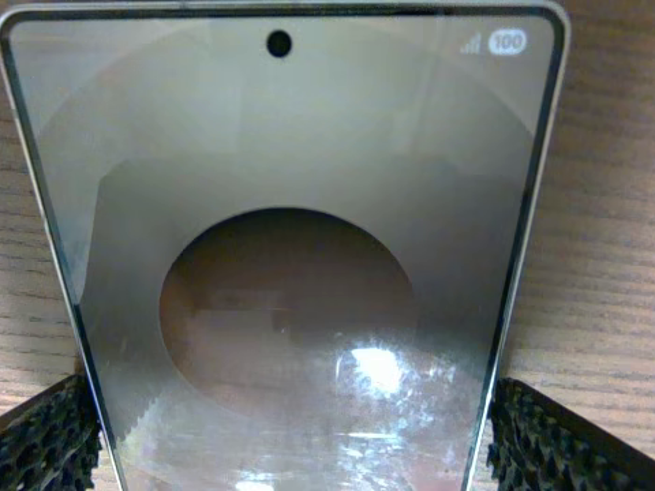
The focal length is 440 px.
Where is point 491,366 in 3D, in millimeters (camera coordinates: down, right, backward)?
(24, 33, -90)

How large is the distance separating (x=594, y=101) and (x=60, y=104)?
0.279 ft

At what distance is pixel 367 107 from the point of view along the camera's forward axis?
0.068m

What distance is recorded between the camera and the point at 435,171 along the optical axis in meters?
0.073

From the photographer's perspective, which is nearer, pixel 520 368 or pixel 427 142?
pixel 427 142

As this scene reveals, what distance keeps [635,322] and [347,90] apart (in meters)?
0.078

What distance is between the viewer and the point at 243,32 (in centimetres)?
6.3

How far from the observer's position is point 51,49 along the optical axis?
0.204ft

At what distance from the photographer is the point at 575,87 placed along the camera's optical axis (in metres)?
0.073

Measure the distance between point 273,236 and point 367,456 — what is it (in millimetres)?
55

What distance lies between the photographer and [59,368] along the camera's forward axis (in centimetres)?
9.0

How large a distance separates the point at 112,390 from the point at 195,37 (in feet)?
0.226

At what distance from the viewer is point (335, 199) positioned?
0.242 feet

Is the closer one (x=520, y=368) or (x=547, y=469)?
(x=547, y=469)

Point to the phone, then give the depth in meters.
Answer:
(283, 246), 0.077 meters

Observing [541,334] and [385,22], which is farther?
[541,334]

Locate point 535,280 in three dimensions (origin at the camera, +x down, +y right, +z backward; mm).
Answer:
(7, 40, -88)

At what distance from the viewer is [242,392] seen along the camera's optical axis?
89 mm
